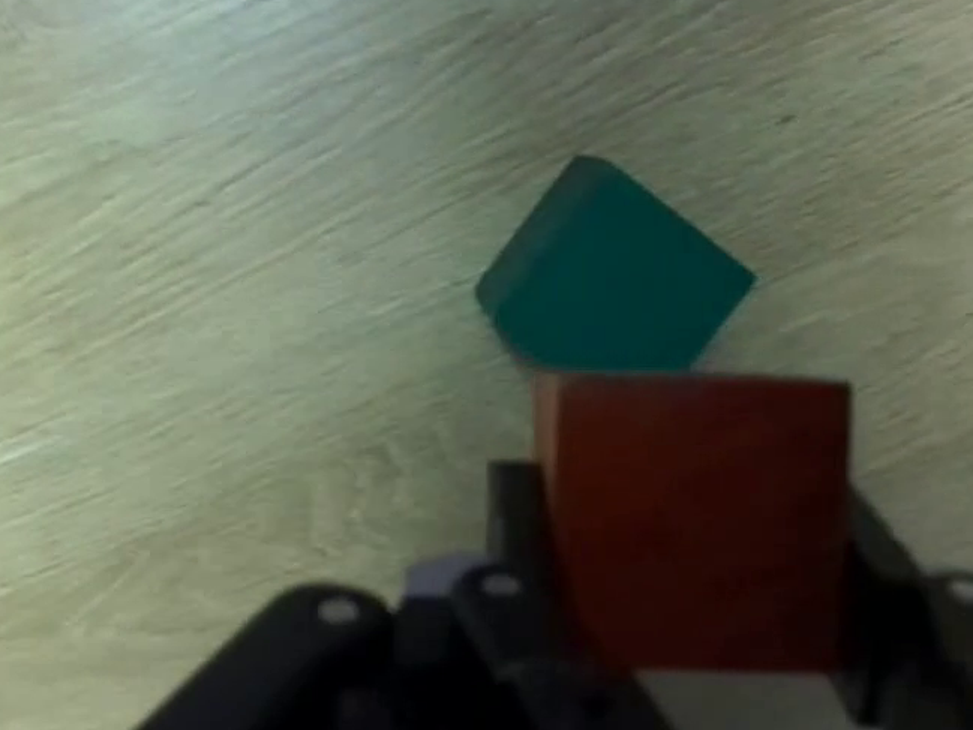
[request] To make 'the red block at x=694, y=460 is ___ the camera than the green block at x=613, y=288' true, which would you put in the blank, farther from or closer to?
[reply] closer to
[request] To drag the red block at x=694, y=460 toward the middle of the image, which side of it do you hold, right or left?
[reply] left
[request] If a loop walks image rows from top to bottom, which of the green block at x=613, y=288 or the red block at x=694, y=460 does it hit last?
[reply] the red block
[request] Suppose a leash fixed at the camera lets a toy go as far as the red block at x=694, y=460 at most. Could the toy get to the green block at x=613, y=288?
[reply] no
